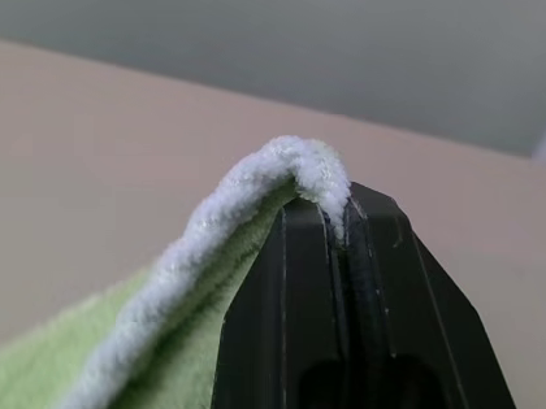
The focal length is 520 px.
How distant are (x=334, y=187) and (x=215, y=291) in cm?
2.8

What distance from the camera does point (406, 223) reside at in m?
0.078

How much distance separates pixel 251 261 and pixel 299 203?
0.055ft

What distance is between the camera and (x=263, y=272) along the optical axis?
74 millimetres

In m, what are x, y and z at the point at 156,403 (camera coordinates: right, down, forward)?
(-0.019, 0.033, 0.086)

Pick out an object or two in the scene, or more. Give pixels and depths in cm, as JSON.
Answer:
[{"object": "white edging", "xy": [297, 165], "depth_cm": 9.3}]

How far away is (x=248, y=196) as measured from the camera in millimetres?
92

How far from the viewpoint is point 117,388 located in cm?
8.6

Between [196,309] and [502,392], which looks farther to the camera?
[196,309]

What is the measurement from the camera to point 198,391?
3.43 inches

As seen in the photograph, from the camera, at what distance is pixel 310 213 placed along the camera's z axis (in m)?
0.083

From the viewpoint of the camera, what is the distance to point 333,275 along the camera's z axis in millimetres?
73

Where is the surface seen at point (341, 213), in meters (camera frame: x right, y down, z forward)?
(0.011, 0.001, 0.085)

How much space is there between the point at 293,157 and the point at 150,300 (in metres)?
0.035

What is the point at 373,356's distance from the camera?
0.208 feet
